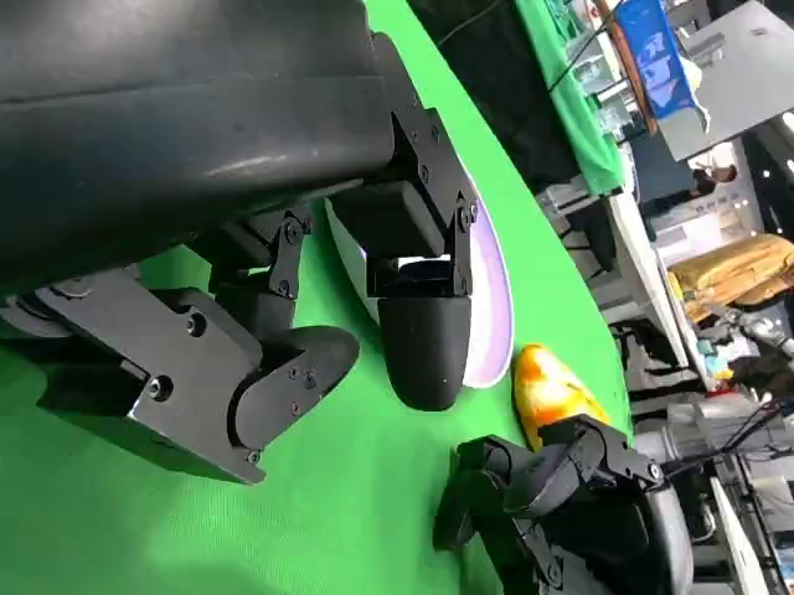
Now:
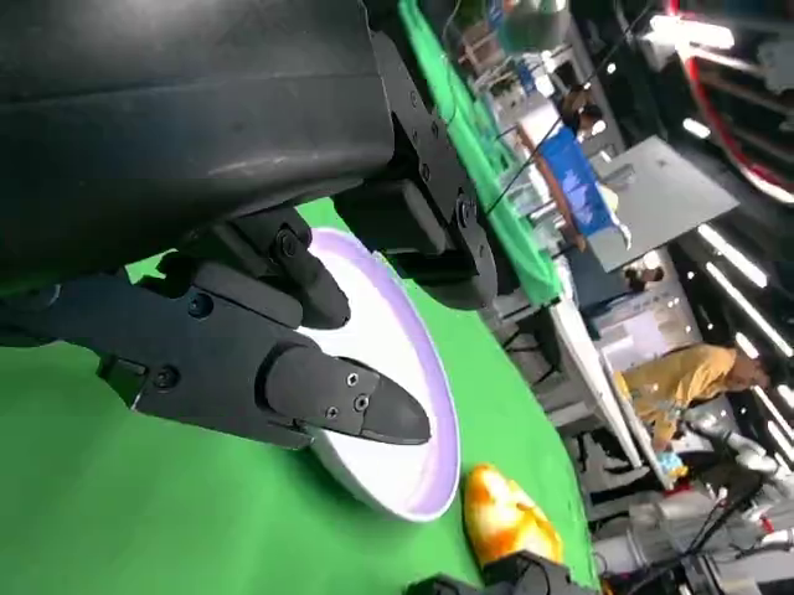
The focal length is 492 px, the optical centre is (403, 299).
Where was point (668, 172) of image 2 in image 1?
[763, 45]
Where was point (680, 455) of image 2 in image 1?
[726, 360]
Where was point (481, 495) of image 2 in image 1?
[533, 371]
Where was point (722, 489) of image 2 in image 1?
[767, 393]
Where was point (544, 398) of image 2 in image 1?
[596, 293]
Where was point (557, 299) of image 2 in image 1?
[619, 189]
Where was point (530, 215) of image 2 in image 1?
[596, 95]
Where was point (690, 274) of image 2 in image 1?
[766, 173]
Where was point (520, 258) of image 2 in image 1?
[582, 142]
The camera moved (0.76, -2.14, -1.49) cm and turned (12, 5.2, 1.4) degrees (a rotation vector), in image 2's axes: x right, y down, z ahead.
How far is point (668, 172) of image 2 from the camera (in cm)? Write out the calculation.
Same point in image 1: (763, 45)
Lens distortion: small
With the camera's turn undone = (763, 45) rotated by (-12, -5.2, -1.4) degrees = (670, 168)
Disparity in y = 168 - 172 = -4 px, too small to triangulate
Depth by eye: about 146.9 cm
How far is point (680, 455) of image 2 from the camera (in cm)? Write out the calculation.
Same point in image 1: (726, 360)
Lens distortion: small
With the camera's turn undone = (726, 360) rotated by (-12, -5.2, -1.4) degrees = (681, 455)
Disparity in x = 681 - 680 = 1 px, too small to triangulate
Depth by eye: about 261.7 cm
